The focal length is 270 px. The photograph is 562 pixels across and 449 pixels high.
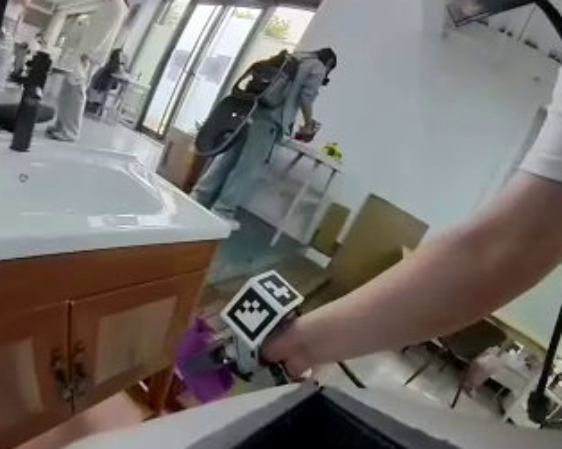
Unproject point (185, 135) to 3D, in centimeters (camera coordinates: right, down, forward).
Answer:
(-92.0, -86.3, 253.7)

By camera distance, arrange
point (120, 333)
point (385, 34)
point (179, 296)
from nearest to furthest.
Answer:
point (120, 333), point (179, 296), point (385, 34)

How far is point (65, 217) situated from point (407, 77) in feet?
9.435

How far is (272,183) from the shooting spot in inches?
108.09

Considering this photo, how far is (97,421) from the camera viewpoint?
59.0cm

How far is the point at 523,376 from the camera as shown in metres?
1.698

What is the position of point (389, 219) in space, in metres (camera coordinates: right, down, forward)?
(1.004, -0.064, 2.394)

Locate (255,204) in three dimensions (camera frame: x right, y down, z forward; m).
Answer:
(-0.272, -0.208, 2.842)

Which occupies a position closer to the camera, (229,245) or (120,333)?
(120,333)

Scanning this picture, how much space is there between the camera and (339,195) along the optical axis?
261.3 centimetres

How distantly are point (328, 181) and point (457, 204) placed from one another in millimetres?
1195

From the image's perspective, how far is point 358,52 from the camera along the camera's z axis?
2532 millimetres

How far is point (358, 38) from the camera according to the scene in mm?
2528

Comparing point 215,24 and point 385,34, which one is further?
point 215,24

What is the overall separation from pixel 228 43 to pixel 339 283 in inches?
143.91

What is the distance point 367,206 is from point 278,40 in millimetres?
2573

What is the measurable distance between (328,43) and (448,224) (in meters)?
2.269

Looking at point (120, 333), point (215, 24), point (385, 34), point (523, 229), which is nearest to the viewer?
point (523, 229)

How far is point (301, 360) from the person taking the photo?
29.6cm

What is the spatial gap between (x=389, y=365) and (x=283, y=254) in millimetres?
1214

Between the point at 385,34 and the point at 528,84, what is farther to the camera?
the point at 385,34

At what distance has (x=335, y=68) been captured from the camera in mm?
2639

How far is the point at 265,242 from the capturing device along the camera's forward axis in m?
2.192
